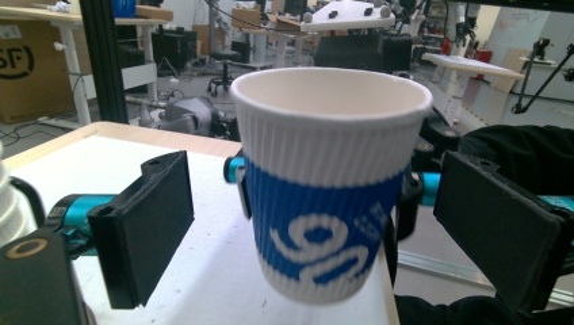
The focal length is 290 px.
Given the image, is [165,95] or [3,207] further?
[165,95]

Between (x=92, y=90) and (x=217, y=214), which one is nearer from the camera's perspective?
(x=217, y=214)

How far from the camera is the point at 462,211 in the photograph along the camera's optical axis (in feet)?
0.29

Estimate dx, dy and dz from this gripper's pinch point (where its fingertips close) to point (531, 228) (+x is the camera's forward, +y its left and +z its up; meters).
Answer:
(-0.046, -0.047, -0.008)

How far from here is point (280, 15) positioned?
261.2cm

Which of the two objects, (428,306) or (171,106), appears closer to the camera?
(428,306)

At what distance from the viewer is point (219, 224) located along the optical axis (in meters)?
0.36

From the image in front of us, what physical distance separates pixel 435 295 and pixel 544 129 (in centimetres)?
102.5

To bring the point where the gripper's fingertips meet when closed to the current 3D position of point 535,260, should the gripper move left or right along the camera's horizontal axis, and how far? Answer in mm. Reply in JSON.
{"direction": "right", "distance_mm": 47}

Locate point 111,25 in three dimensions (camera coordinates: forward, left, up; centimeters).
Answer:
(113.7, 68.5, 53.6)

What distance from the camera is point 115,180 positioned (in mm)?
418

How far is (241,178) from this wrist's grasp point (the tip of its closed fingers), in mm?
52

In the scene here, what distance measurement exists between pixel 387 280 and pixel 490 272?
251mm

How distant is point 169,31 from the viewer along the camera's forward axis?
3377 millimetres

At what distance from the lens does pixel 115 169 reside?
0.45 m

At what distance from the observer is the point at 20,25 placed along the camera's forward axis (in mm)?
1885

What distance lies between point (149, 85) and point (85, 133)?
2.31m

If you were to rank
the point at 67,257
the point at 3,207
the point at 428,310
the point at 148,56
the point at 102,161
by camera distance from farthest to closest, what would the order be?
the point at 148,56 > the point at 102,161 > the point at 428,310 > the point at 3,207 > the point at 67,257

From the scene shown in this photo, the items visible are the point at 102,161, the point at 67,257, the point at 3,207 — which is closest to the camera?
the point at 67,257

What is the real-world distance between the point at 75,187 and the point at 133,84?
7.092ft

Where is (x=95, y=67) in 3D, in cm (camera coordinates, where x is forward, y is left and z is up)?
(116.9, 76.9, 38.2)

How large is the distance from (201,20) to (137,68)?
2.08m

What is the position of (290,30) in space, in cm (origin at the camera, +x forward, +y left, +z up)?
(241.7, -2.5, 108.8)

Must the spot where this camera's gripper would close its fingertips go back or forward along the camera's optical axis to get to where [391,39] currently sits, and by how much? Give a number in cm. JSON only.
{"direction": "forward", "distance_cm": 5.9}

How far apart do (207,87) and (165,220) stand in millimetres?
3426

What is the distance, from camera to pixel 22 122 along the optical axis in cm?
204.3

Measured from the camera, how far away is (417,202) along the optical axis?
0.397ft
